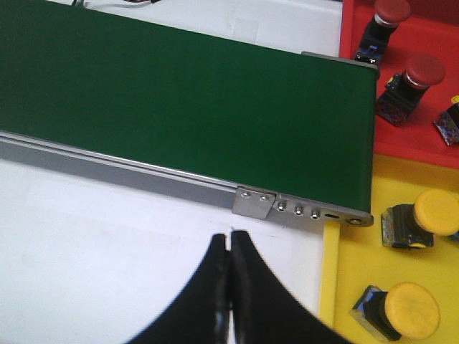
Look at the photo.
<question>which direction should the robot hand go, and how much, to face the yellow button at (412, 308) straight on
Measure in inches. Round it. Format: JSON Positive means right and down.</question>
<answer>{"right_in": 5, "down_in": 4}</answer>
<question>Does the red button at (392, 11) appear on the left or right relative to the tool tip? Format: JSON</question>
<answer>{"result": "right"}</answer>
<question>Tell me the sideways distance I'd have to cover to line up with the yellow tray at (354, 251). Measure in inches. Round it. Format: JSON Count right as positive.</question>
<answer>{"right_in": 5}</answer>
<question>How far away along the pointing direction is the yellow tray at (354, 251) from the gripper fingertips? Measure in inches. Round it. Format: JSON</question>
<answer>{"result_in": 8}</answer>
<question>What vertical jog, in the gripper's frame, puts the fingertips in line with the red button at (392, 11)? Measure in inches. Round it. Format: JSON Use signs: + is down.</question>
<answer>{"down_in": -4}</answer>
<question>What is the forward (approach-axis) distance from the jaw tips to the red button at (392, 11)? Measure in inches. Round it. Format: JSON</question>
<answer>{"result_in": 12}</answer>
